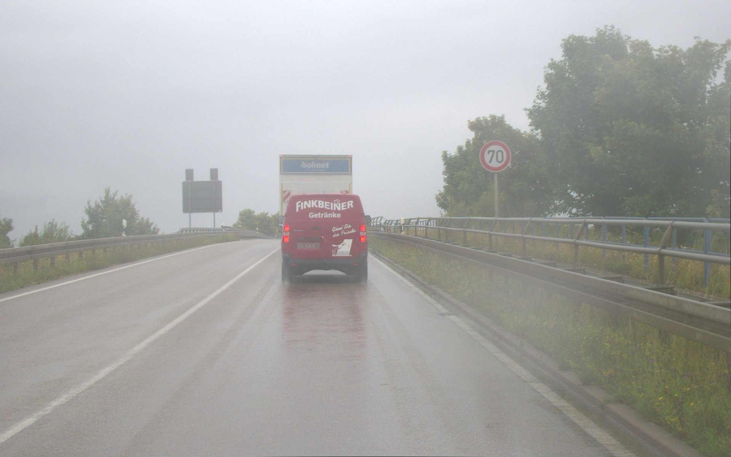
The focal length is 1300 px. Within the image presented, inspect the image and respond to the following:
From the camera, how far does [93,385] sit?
1133 cm

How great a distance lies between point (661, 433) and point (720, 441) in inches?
36.9

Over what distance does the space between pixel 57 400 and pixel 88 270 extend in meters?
23.2

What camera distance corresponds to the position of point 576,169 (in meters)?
41.7

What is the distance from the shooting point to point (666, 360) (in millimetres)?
10600

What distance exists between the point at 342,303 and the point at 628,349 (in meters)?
16.2

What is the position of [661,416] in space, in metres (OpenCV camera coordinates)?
(2.04, 1.31, 8.91)

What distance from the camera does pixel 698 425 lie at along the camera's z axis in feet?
26.3

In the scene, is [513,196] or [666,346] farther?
[513,196]

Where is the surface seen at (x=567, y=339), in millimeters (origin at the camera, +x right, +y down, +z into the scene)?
(2000, 1124, 12764)

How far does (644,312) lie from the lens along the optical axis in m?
11.6

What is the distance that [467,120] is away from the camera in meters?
25.1

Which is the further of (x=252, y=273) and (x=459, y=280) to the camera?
(x=252, y=273)

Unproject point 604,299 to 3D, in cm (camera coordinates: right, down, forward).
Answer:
(245, 76, 1320)

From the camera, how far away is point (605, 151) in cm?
3431

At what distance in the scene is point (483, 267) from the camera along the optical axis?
80.9 feet

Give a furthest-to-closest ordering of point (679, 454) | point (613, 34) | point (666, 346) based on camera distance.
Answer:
point (613, 34) → point (666, 346) → point (679, 454)

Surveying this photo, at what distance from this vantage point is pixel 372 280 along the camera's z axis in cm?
2693

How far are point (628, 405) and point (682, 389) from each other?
16.2 inches

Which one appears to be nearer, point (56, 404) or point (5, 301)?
point (56, 404)

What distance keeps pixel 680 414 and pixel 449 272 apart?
1709 cm

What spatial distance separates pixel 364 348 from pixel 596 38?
19413 millimetres

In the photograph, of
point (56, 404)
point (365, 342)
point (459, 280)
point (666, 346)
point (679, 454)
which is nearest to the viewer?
point (679, 454)
